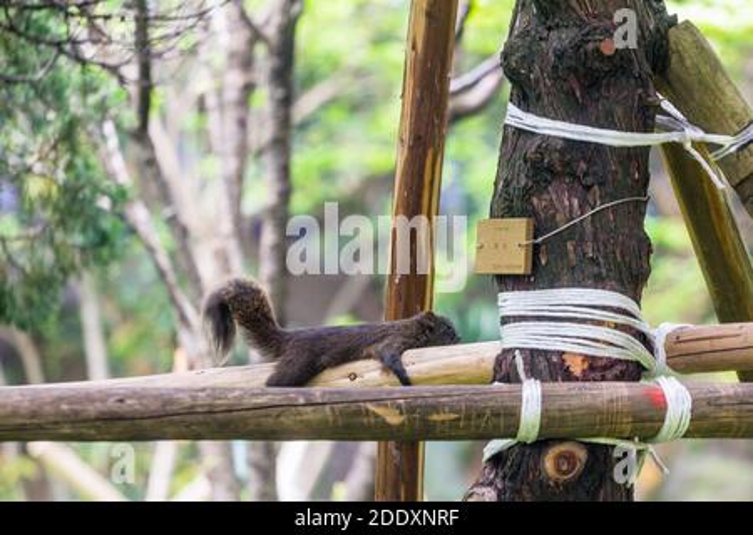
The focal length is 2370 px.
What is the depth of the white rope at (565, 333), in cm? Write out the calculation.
Endpoints: (498, 313), (654, 338)
Real size ≈ 28.6 cm
Size in pixels = √((654 - 498)² + (338 - 313)²) = 158 px
Distance = focal length × real size / size in pixels = 2370 × 28.6 / 158 = 429.0 cm
